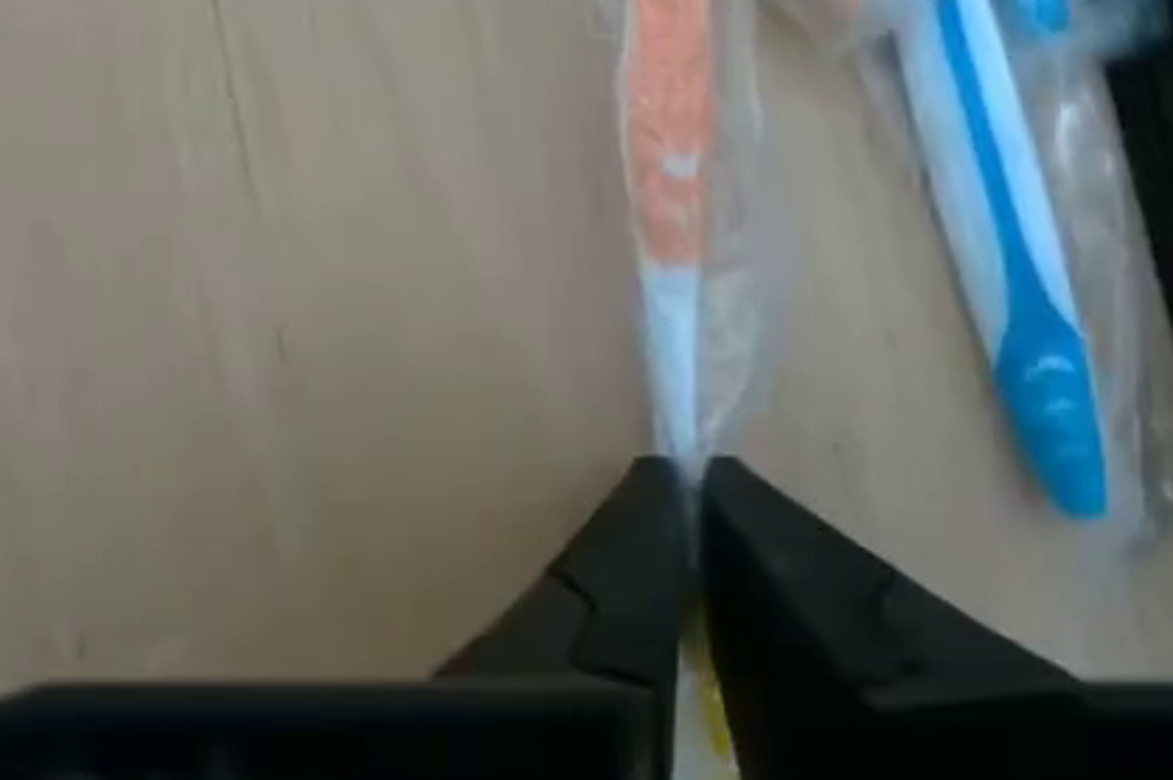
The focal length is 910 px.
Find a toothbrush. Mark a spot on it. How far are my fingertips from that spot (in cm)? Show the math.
Where the fingertips would meet: at (682, 490), depth ≈ 10.9 cm
Toothbrush: at (991, 197), depth ≈ 11.2 cm
Ahead = object depth - fingertip depth = 11.2 - 10.9 = 0.3 cm
Right of the fingertips ≈ 3.8 cm
Down from the fingertips ≈ -3.6 cm
Straight-line distance = √(ahead² + right² + down²) = √(0.3² + 3.8² + (-3.6)²) = 5.2 cm
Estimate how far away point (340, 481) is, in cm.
9.5
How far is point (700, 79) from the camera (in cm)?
10.7
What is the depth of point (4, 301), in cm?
8.9
